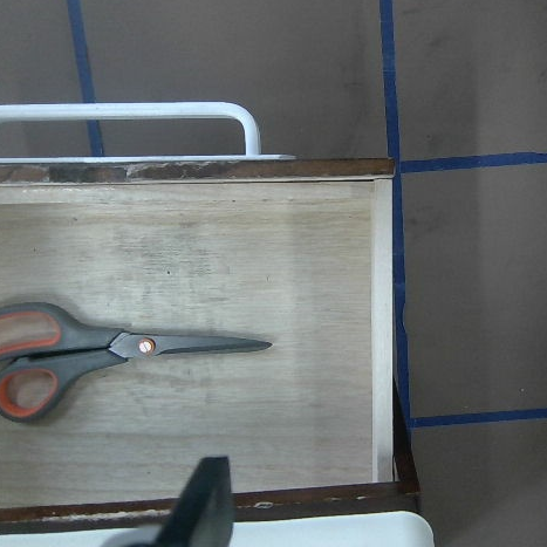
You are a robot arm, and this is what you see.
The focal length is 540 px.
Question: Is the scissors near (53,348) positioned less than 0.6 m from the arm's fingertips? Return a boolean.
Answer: true

